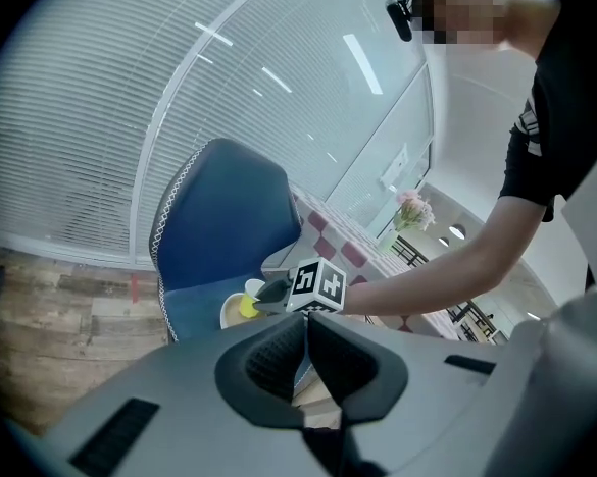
Depth of the spot at x=375, y=196 from the viewer in mm? Roughly is fine. Leave out the unit.
1576

Depth of the spot at x=398, y=178 from the viewer in mm? Roughly is fine. Leave out the unit.
1639

Depth of the spot at x=210, y=144 from the viewer in mm? Roughly is fine. Leave out the unit.
263

